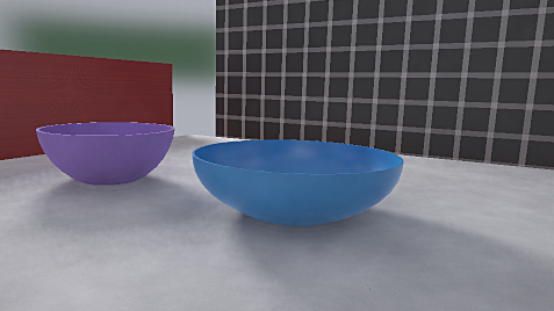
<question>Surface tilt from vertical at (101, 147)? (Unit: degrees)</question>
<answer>16°</answer>
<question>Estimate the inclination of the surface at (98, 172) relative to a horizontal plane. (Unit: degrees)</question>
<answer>49°</answer>
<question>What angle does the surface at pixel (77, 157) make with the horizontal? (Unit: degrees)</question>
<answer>65°</answer>
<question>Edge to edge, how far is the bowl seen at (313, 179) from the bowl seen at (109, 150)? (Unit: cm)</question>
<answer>7.0 centimetres</answer>
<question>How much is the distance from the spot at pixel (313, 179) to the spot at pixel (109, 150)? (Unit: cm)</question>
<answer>22.8 centimetres</answer>
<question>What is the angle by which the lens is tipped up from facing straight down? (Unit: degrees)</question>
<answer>81°</answer>
